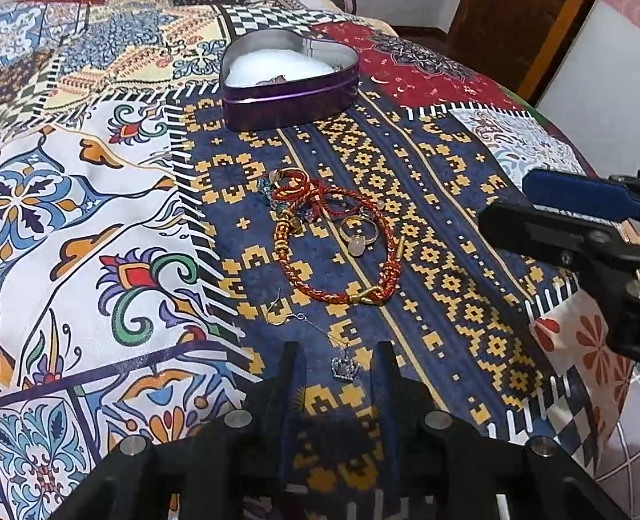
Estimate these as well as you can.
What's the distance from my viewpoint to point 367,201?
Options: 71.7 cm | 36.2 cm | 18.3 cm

18.3 cm

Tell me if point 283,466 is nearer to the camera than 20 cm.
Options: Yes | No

Yes

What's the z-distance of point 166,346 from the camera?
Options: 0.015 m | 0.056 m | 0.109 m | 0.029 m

0.109 m

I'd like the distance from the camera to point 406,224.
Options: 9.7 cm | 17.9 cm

17.9 cm

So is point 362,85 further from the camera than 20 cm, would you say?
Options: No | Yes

Yes

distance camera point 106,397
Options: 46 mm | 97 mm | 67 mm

97 mm

